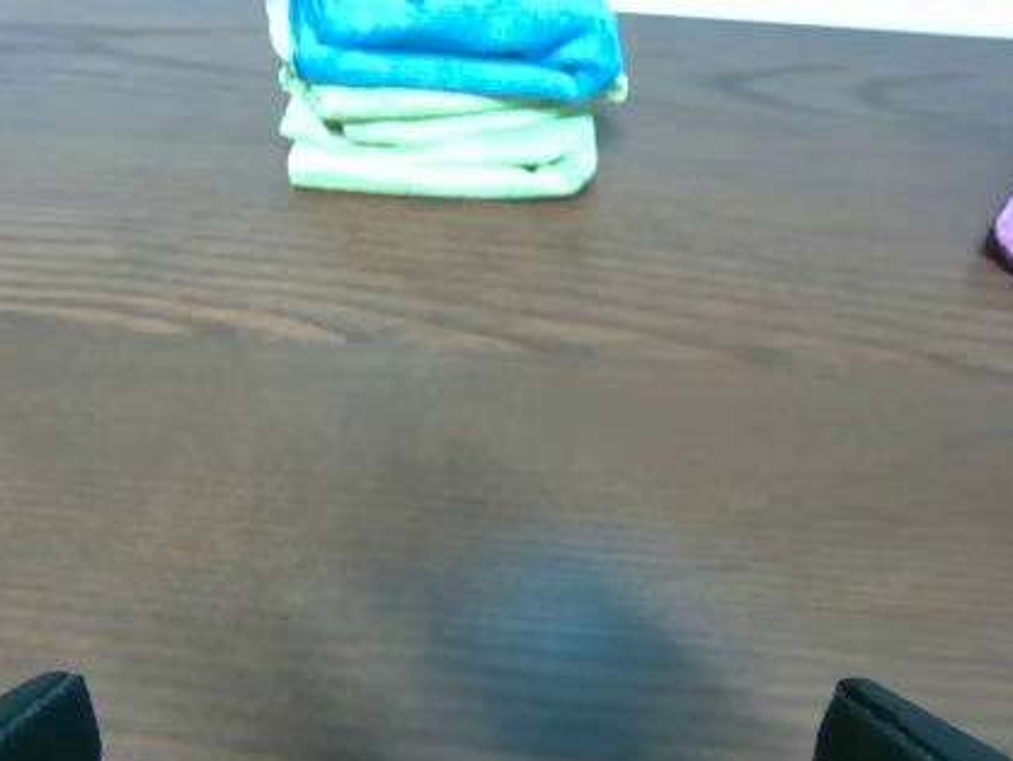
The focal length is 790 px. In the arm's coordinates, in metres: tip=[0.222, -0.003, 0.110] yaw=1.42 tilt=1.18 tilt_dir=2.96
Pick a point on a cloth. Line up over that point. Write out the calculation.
Cloth: pixel (522, 49)
Spot straight below the gripper: below the image
Gap right in the image ≈ 0.036 m
Gap up in the image ≈ 0.326 m
Image right, in the arm's axes = (cos(yaw), sin(yaw)) = (cos(1.42), sin(1.42)) = (0.150, 0.989)
Image up, in the arm's axes = (-sin(yaw), cos(yaw)) = (-0.989, 0.150)
Move = gap right × image right + gap up × image up = 0.036 × (0.150, 0.989) + 0.326 × (-0.989, 0.150) = (-0.317, 0.085) m
Goal = tip + move = (0.222, -0.003) + (-0.317, 0.085) = (-0.095, 0.082) m
Length of the move = √((-0.317)² + 0.085²) = 0.328 m
Already lined up (within 0.02 m)? 0.328 ≥ 0.02, so no
